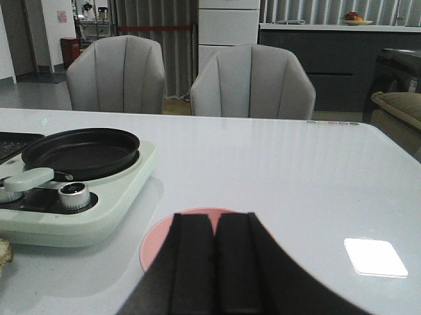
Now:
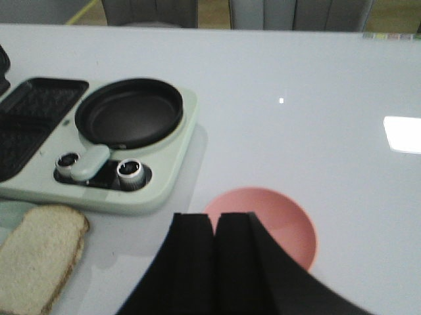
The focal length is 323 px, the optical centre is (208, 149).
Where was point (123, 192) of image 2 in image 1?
[62, 215]
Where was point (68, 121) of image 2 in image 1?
[14, 161]
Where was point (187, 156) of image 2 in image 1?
[141, 202]
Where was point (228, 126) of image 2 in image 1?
[186, 179]
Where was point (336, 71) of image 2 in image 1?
[287, 142]
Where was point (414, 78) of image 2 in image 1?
[357, 148]
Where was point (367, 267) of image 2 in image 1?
hidden
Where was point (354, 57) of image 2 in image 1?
[302, 134]
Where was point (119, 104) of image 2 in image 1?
[72, 150]
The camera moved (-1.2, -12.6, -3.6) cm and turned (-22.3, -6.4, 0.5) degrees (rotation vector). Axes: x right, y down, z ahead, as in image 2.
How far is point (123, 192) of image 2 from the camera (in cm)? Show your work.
Match in image 1: (62, 215)
Lens distortion: small
Without the rotation = (62, 215) rotated by (22.3, 6.4, -0.5) degrees = (104, 89)
Shift in y = 89 - 192 = -103 px
Pixels from centre = 89 - 149 = -60 px
Depth = (focal length * move down - pixels from centre * move ahead) / shift = (323 * (-12.6) - (-60) * (-3.6)) / (-103) = (-4069.8 - 216) / (-103) = -4285.8 / (-103) = 41.6 cm
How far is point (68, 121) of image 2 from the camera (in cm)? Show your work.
Match in image 1: (14, 161)
Lens distortion: small
Without the rotation = (14, 161) rotated by (22.3, 6.4, -0.5) degrees = (50, 35)
Shift in y = 35 - 121 = -86 px
Pixels from centre = 35 - 149 = -114 px
Depth = (focal length * move down - pixels from centre * move ahead) / shift = (323 * (-12.6) - (-114) * (-3.6)) / (-86) = (-4069.8 - 410.4) / (-86) = -4480.2 / (-86) = 52.1 cm
